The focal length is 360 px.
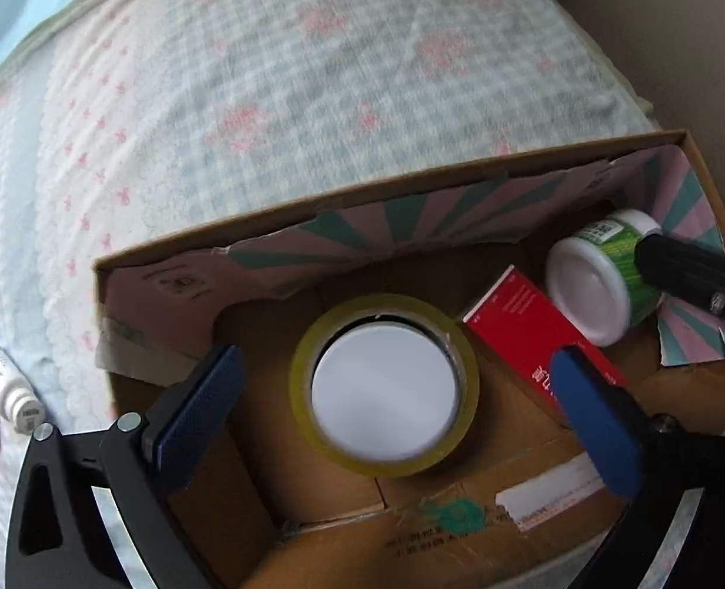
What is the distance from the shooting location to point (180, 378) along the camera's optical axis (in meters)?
0.167

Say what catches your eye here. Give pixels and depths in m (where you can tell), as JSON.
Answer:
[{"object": "yellow tape roll", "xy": [304, 395], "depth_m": 0.175}, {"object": "cardboard box", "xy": [339, 565]}, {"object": "bedspread", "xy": [292, 77], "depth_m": 0.237}, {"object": "white-lidded jar", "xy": [385, 393], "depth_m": 0.174}, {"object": "small white bottle", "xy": [3, 383]}]

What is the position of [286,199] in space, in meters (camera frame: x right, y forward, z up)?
(-0.050, 0.227, 0.060)

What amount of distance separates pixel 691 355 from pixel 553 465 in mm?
120

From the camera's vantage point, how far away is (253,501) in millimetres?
187

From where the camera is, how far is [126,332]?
13.8cm

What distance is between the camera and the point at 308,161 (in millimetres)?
229

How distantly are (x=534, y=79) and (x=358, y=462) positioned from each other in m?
0.297

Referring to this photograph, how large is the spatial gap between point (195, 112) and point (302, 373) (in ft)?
0.710

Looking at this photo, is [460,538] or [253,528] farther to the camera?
[253,528]

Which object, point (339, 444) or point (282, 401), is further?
point (282, 401)

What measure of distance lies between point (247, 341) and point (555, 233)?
208 millimetres

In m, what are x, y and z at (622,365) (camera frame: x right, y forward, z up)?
(0.174, 0.198, -0.055)

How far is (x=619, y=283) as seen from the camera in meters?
0.147

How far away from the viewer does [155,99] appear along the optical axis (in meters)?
0.243

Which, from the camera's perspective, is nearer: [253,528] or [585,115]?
[253,528]

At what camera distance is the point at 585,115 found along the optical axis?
22.4cm

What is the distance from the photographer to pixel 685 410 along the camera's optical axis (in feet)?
0.457
